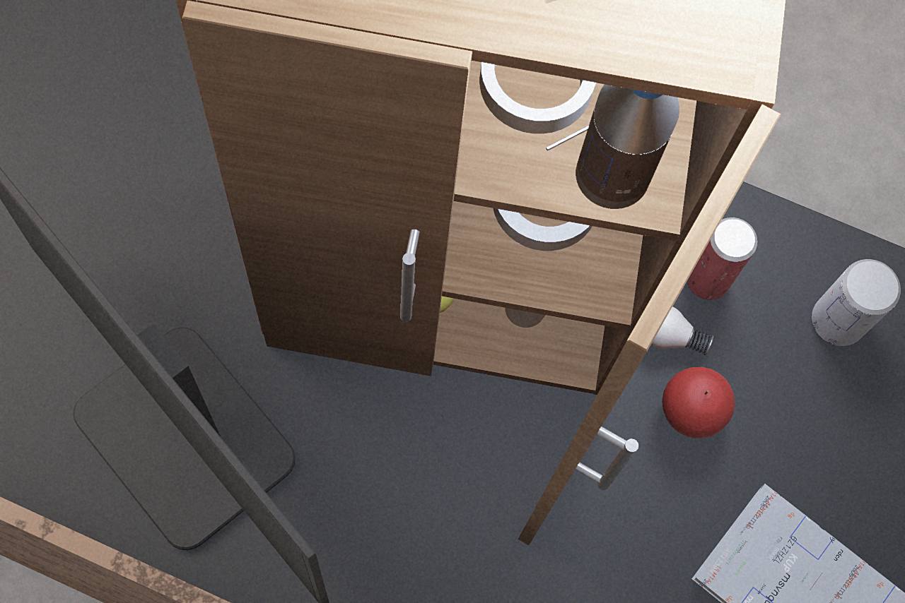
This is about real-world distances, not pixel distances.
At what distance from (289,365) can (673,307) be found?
1.476ft

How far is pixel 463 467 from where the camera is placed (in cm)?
154.0

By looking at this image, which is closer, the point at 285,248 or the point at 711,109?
the point at 711,109

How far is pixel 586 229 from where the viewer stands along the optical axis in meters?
1.354

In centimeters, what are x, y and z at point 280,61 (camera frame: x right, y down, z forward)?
(-11.9, -16.5, 93.6)

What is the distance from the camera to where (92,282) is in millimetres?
1174

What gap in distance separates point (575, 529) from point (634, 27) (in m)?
0.749

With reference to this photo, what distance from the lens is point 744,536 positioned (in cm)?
151.2

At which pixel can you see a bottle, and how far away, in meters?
[624, 145], 1.020 meters

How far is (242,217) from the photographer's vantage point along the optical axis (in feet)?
3.983

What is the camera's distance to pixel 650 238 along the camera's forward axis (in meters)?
1.308

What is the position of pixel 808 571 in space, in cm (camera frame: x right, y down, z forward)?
(39.4, 29.9, 150.2)

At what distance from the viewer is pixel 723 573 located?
1.496 meters

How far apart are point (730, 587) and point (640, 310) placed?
15.06 inches

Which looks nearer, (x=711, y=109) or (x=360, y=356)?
(x=711, y=109)

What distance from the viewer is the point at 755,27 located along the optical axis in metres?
0.922

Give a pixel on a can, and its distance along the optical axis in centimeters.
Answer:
[722, 258], 150.3 centimeters

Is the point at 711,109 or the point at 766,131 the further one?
the point at 711,109

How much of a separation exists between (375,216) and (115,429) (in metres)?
0.526
